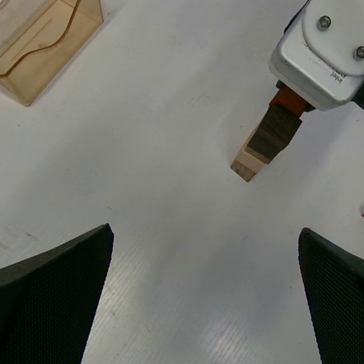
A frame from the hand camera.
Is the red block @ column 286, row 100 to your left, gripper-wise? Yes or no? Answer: No.
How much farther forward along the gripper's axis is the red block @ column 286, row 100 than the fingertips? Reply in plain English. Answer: Along the tool axis, the red block @ column 286, row 100 sits beyond the tool tip by 16.7 centimetres.
